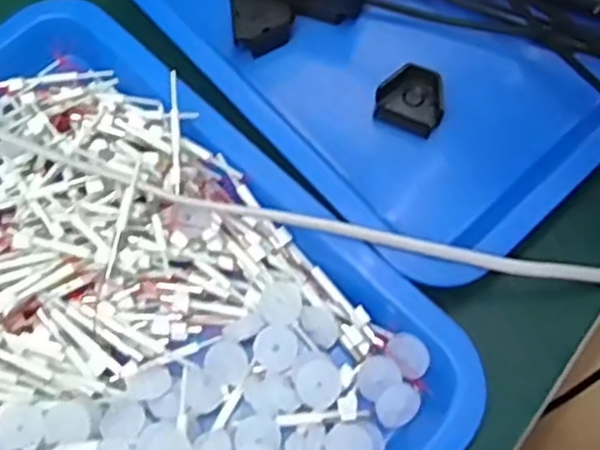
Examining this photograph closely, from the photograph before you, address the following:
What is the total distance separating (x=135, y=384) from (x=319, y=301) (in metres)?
0.097

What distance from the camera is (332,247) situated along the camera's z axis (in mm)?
376

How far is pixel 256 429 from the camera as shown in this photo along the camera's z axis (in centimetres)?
35.5

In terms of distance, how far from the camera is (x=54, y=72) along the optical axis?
0.420 metres

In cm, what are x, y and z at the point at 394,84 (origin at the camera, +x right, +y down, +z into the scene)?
(5.6, -8.4, 42.6)

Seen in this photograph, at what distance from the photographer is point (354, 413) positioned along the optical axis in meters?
0.365

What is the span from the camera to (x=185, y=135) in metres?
0.390

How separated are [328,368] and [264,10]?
20.9cm

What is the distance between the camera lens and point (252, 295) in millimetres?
381

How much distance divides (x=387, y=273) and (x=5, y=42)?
0.826 ft

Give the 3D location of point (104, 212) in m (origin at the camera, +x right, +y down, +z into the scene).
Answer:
(-0.103, -0.008, 0.383)

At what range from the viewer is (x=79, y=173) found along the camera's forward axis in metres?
0.383

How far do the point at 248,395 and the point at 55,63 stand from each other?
0.222 meters

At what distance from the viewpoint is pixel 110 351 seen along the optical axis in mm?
368

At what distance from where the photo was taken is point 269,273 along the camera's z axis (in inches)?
15.07

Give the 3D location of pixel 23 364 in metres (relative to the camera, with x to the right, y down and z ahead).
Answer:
(-0.132, 0.064, 0.359)
